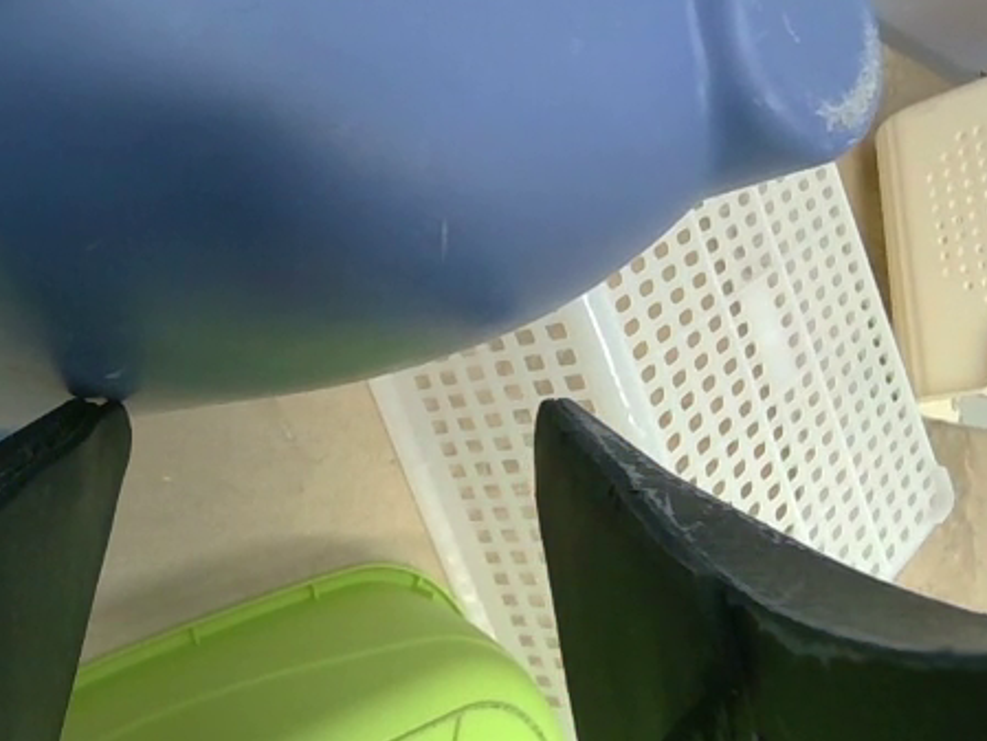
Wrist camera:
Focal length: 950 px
How far must I translate sideways so my jaws align with the white perforated basket at (726, 352)? Answer in a sentence.
=> That's 150 mm right.
Is 90 mm more than the distance from the fingertips to the green container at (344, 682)? (Y/N)
=> N.
How far does the hand need to go straight ahead to be even with the white perforated basket at (726, 352)? Tell me briefly.
=> Close to 147 mm.
